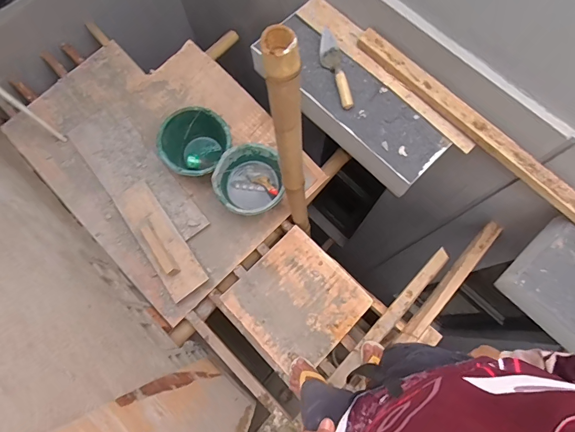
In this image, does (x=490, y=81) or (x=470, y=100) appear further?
(x=470, y=100)

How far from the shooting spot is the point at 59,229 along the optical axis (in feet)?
3.668

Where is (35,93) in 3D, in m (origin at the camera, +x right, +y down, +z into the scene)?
(-1.169, -0.566, 1.733)

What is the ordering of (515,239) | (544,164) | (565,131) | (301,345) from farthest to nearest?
(515,239)
(301,345)
(544,164)
(565,131)

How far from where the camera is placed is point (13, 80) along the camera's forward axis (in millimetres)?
1651

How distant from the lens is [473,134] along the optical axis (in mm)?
1117

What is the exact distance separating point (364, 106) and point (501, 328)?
1.817 metres

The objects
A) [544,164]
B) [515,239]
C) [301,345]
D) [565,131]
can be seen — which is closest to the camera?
[565,131]

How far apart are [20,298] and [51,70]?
151.4cm

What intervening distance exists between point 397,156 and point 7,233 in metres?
1.032

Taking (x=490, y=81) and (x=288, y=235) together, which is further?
(x=288, y=235)

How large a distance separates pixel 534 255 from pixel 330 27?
37.31 inches

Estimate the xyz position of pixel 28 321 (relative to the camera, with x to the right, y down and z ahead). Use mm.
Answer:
(-431, 176, 621)

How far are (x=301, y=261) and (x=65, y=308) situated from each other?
852mm

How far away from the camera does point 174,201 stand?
4.877ft

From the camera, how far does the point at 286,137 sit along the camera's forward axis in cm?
83.8

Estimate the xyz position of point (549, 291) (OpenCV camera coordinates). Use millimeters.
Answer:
(731, 210, 1044)

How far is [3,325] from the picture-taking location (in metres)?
0.556

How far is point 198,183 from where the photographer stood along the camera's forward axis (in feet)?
5.099

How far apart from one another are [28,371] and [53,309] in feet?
0.737

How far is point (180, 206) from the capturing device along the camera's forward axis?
1.480 metres

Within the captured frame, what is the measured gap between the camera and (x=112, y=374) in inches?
28.11

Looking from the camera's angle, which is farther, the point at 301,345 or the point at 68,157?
the point at 68,157
